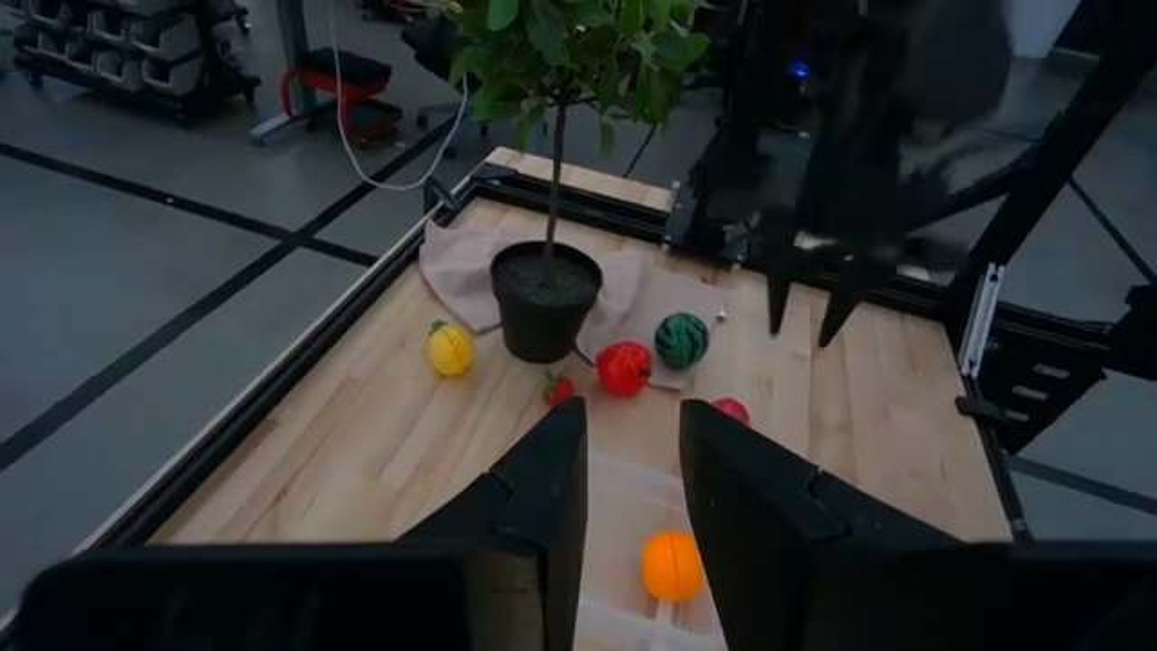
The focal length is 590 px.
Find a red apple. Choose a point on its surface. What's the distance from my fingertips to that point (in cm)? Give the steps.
Where the fingertips would meet: pixel (636, 433), depth: about 11.0 cm
Red apple: pixel (622, 367), depth: about 61.5 cm
Ahead = object depth - fingertip depth = 61.5 - 11.0 = 50.5 cm
Right of the fingertips: about 3.2 cm
Down from the fingertips: about 1.9 cm
Distance = sqrt(ahead^2 + right^2 + down^2) = sqrt(50.5^2 + 3.2^2 + 1.9^2) = 50.6 cm
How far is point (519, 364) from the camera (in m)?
0.657
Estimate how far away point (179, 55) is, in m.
2.524
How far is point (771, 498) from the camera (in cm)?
6.8
